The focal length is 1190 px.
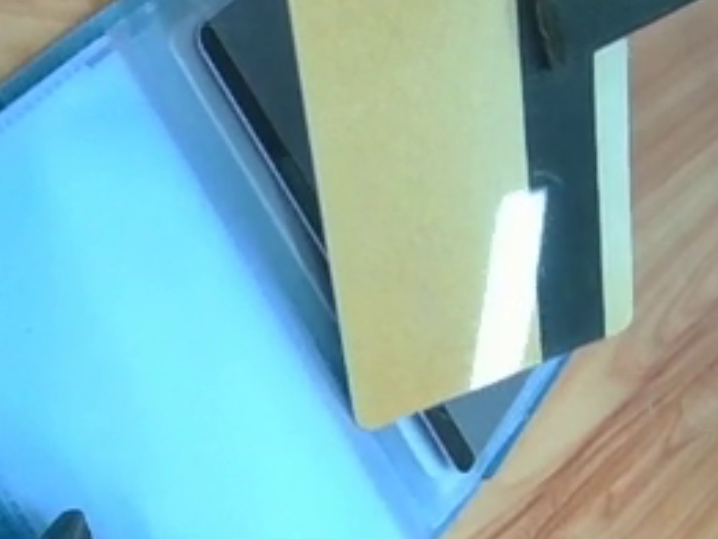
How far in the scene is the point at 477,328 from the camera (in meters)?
0.196

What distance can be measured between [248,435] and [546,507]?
8.8 cm

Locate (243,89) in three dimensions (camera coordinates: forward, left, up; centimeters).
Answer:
(18.3, 1.8, 2.7)

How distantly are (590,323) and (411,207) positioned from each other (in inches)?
1.65

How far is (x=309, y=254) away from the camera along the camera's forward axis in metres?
0.186

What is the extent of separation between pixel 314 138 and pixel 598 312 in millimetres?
62

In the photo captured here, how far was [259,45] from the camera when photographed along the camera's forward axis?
0.188 meters

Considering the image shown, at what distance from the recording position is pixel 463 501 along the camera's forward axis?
206 millimetres

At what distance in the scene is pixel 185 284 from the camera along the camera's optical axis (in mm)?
166

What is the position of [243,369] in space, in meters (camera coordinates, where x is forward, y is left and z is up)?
(0.172, 0.017, -0.014)

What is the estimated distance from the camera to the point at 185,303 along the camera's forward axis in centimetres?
16.6

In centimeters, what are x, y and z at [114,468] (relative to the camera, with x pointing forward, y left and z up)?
(15.2, 3.2, -2.6)

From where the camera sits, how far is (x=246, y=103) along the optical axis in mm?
183

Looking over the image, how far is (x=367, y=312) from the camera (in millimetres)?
186

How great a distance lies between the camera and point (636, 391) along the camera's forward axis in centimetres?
26.9

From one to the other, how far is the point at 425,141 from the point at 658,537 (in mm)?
125
